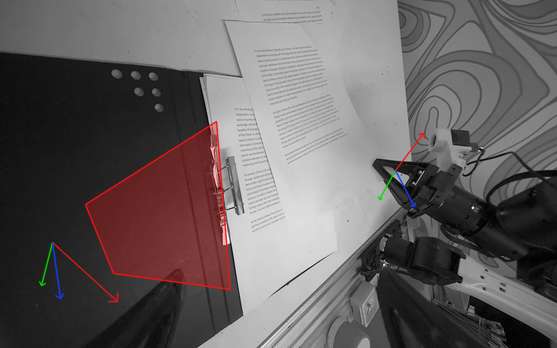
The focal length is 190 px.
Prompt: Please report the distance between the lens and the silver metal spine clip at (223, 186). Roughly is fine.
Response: 25 cm.

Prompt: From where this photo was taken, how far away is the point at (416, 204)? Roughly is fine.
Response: 30 cm.

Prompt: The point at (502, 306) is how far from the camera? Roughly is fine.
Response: 36 cm.

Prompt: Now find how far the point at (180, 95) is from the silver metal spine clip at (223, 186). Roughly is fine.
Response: 11 cm.

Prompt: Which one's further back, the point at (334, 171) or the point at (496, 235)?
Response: The point at (334, 171).

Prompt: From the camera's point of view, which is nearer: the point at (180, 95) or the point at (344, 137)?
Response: The point at (180, 95).

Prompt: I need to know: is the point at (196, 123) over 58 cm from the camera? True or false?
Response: False.

